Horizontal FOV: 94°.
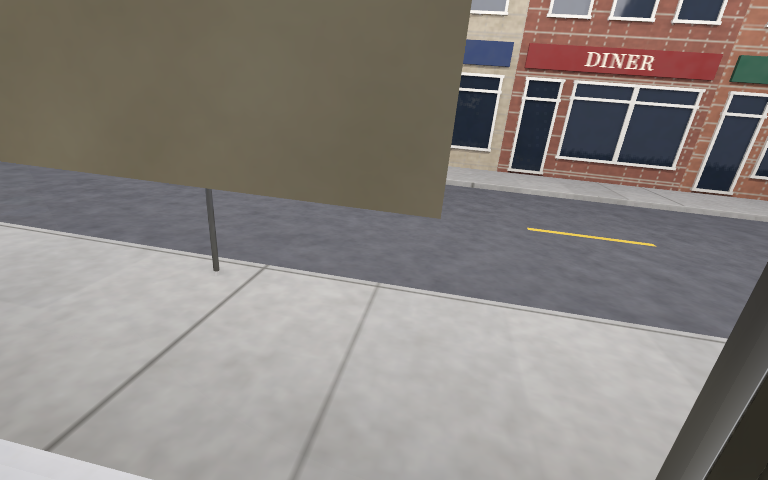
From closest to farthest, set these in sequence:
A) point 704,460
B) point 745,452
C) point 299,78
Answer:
1. point 299,78
2. point 745,452
3. point 704,460

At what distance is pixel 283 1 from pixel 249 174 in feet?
0.60

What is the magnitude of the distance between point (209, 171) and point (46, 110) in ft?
0.74

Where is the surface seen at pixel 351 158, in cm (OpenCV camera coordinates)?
(-3.6, -9.0, 39.3)

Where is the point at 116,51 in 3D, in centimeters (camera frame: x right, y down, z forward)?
(-30.2, -21.3, 40.1)

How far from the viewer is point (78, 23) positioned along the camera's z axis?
15.66 inches

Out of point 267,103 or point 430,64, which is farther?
point 267,103

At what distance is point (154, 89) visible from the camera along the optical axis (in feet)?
1.34

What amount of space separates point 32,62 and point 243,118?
274 millimetres

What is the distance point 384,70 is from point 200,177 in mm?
257

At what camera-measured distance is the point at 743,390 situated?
0.39 m

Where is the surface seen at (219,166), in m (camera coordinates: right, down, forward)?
(-0.197, -0.088, 0.426)

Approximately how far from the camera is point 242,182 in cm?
42.8

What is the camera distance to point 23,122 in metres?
0.46

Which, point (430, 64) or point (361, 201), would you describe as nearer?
point (430, 64)

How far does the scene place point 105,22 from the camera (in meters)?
0.39

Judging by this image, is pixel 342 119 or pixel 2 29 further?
pixel 2 29

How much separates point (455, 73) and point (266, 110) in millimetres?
205

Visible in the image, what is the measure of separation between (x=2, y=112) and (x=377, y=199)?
1.641 ft

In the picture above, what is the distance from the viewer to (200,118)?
0.41 metres

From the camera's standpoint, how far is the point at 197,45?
15.03 inches

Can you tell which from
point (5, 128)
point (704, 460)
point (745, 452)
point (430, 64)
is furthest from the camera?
point (5, 128)

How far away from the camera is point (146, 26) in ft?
1.26
